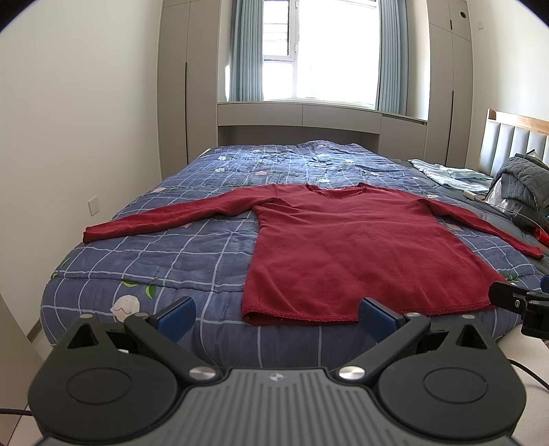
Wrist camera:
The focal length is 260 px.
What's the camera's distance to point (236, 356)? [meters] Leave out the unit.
0.24
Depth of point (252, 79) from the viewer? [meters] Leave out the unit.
2.13
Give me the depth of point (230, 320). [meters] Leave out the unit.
0.27
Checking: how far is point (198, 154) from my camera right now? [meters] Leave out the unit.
2.05
